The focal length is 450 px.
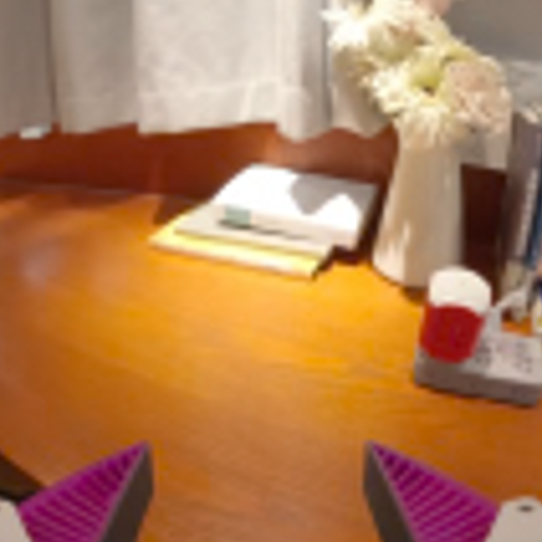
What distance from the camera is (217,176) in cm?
87.0

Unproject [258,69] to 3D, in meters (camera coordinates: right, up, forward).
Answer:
(-0.019, 0.334, 0.688)

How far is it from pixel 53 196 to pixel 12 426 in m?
0.774

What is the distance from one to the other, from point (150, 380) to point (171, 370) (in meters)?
0.025

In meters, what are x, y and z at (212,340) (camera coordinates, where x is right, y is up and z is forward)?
(-0.067, -0.079, 0.507)

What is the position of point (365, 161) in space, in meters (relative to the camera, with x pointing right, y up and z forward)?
(0.159, 0.184, 0.725)

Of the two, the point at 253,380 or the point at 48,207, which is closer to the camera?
the point at 253,380

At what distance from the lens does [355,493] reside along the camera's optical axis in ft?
1.059

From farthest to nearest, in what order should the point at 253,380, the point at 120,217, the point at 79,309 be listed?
the point at 120,217, the point at 79,309, the point at 253,380

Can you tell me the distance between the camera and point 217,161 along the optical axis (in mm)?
852

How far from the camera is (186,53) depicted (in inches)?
24.86

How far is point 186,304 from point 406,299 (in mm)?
285

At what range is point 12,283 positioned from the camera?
640 millimetres

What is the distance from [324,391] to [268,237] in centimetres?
29.7

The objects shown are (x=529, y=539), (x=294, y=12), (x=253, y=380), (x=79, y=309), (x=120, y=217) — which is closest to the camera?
(x=529, y=539)

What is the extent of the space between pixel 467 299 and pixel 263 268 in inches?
12.84

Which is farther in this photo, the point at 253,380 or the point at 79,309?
the point at 79,309

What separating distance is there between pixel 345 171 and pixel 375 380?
1.384 feet

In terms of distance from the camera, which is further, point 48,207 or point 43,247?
point 48,207

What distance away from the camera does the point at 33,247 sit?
758 mm

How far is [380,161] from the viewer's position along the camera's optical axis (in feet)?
2.342

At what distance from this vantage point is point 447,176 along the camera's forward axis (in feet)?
1.726

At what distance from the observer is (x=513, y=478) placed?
0.311 metres
